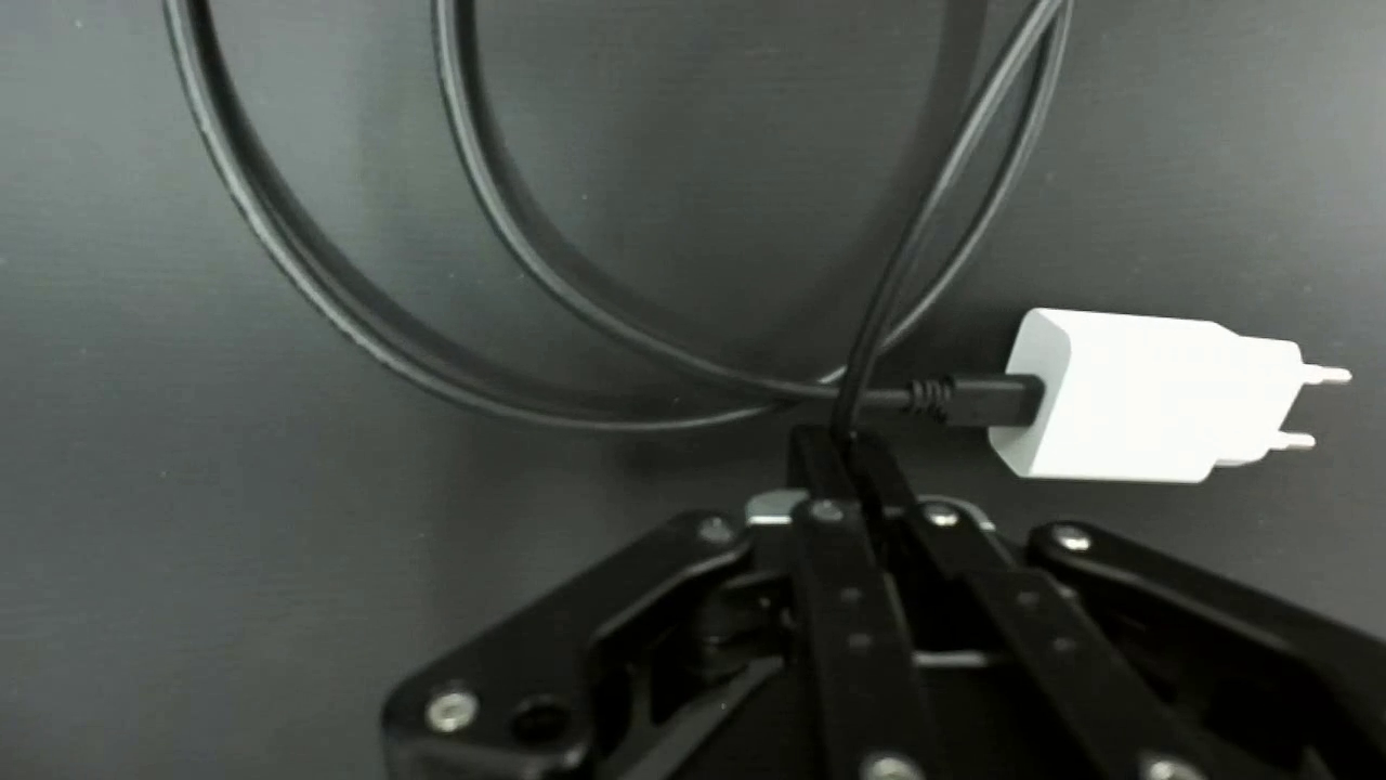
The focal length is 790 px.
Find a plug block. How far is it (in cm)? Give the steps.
Location: (1148, 399)
Endpoints: (1164, 482), (1175, 318)
Apparent size = √((1175 − 1164)² + (482 − 318)²) = 164 px
True size ≈ 4.0 cm
Distance from the camera = focal length × true size / apparent size = 790 × 4.0 / 164 = 19.3 cm
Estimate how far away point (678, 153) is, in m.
0.17
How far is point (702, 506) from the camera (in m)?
0.21
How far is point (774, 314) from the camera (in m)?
0.19
